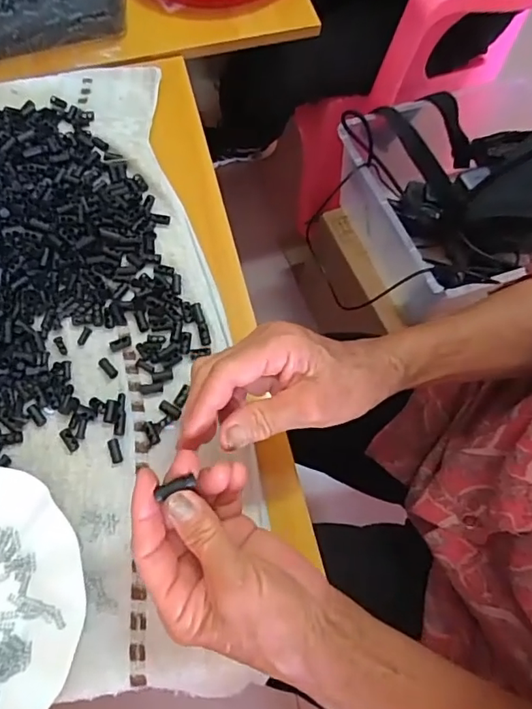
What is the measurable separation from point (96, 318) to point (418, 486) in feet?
1.053

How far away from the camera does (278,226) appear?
3.548 ft

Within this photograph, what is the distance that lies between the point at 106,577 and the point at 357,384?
0.225 meters

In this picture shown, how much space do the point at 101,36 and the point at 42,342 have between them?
1.292ft

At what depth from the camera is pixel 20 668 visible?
1.084ft

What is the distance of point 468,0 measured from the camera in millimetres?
657

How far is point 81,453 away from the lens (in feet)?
1.295

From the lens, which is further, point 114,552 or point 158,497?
point 114,552

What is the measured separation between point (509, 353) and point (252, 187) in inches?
31.94

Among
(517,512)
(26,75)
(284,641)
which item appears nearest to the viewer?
(284,641)

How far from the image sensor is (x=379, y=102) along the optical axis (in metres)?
0.797

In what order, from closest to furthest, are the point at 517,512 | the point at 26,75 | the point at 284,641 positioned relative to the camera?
1. the point at 284,641
2. the point at 517,512
3. the point at 26,75

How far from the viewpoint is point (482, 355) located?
1.278 ft

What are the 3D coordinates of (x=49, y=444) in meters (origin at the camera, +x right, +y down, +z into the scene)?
(-0.178, 0.070, 0.394)

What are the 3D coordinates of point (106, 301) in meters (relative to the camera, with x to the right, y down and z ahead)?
(-0.148, -0.051, 0.442)

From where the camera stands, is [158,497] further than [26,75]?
No

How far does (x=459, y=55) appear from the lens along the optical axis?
2.678 feet

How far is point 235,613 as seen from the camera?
269 millimetres

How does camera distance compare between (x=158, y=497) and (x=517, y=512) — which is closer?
(x=158, y=497)

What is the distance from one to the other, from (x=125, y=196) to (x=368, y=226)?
0.418 m

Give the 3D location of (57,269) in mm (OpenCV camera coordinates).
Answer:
(-194, -80, 438)

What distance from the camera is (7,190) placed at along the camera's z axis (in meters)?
0.425

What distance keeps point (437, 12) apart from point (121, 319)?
55.8 centimetres
